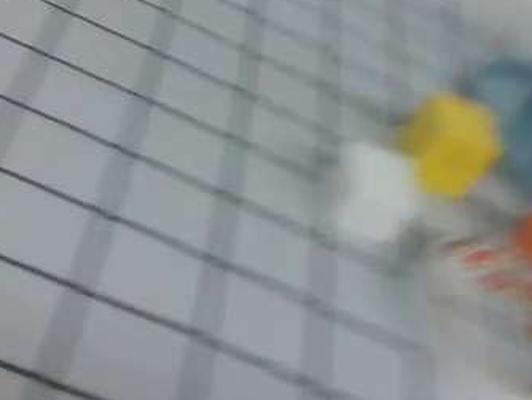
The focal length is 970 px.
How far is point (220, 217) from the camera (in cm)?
39.7
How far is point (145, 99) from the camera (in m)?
0.430
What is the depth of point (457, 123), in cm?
48.4
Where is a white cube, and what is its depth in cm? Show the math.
Position in the image: (375, 193)
Endpoints: (375, 145), (375, 244)
Size in pixels = 244 - 145 = 99 px
Physical size ≈ 4.5 cm
Distance = focal length * physical size / size in pixels = 970 * 4.5 / 99 = 44.1 cm
